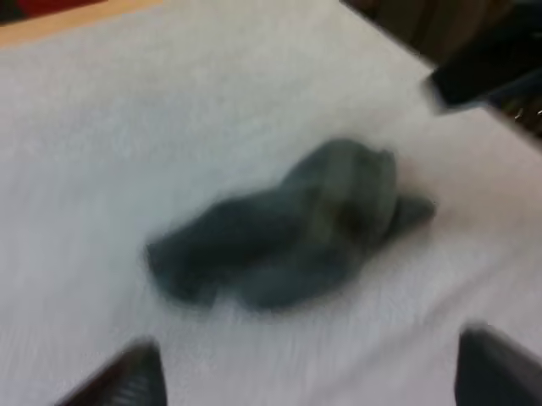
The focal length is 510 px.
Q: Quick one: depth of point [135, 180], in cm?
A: About 47.1 cm
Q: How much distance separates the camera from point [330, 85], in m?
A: About 0.593 m
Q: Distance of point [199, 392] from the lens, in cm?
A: About 38.5 cm
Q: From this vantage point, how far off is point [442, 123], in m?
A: About 0.598 m
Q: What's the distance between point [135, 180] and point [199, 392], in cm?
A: About 19.7 cm
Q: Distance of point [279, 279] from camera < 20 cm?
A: No
